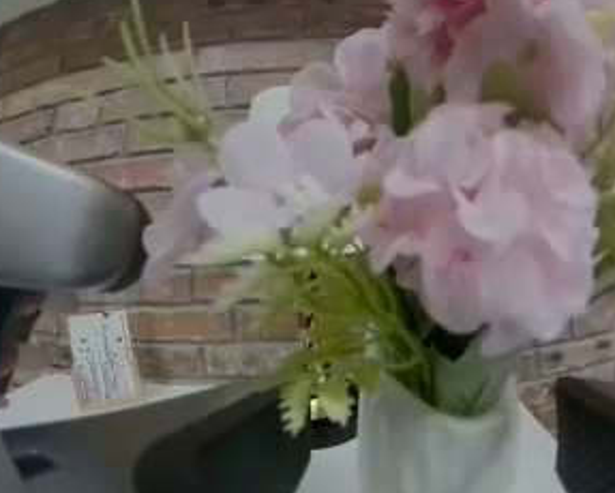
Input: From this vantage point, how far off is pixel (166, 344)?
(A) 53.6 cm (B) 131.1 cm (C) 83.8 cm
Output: A
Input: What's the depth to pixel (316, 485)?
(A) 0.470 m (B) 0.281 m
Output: B
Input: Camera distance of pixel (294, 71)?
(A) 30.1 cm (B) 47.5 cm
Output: B
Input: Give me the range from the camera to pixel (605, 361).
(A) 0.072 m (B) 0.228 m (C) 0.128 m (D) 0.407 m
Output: D
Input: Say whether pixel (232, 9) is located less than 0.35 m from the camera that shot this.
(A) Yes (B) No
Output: B
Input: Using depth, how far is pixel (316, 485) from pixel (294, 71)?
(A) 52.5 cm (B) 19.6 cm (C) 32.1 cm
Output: A
